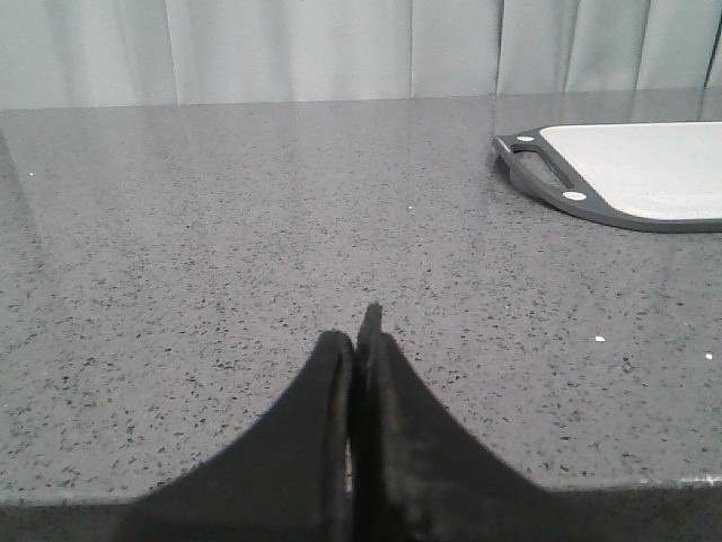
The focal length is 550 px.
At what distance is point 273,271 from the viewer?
0.32 metres

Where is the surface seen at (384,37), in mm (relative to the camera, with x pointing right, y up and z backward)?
(29, 270, -722)

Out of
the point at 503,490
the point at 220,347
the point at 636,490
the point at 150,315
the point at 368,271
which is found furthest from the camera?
the point at 368,271

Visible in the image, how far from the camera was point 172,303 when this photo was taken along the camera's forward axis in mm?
296

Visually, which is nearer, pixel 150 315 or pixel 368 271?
pixel 150 315

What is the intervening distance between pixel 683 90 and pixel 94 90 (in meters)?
0.78

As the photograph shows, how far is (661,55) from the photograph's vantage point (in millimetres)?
738

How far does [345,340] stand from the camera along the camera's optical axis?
11.7cm

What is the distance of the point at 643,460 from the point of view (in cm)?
19.2

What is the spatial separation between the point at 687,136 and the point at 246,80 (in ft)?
1.72

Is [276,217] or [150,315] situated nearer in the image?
[150,315]

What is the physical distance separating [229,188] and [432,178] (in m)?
0.17

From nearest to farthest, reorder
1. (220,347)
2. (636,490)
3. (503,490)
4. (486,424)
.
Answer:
(503,490)
(636,490)
(486,424)
(220,347)

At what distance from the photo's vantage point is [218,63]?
0.73 meters

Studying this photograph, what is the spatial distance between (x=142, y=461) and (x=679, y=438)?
192mm

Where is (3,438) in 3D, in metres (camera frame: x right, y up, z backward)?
(-0.136, -0.073, -0.211)

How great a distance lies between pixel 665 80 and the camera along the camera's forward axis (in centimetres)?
75.2

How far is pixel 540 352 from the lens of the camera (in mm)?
246

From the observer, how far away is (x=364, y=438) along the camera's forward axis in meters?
0.10

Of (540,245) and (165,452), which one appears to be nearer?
(165,452)

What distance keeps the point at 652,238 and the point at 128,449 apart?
1.022 ft

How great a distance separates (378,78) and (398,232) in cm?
43.5

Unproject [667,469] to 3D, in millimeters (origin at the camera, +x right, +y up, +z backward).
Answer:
(103, -75, -188)
